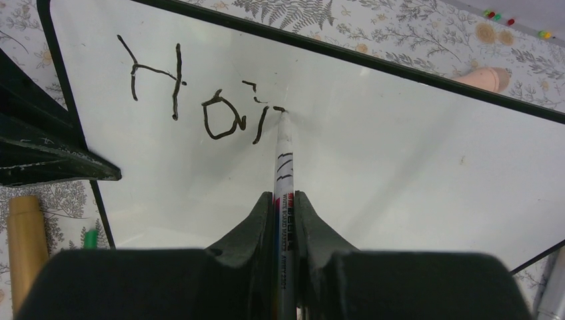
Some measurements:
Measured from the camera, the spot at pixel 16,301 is 306mm away.
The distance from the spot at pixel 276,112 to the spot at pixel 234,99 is 27mm.
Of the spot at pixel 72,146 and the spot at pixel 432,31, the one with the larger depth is the spot at pixel 432,31.
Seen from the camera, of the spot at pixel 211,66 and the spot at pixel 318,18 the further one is the spot at pixel 318,18.
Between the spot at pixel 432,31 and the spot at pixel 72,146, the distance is 529mm.
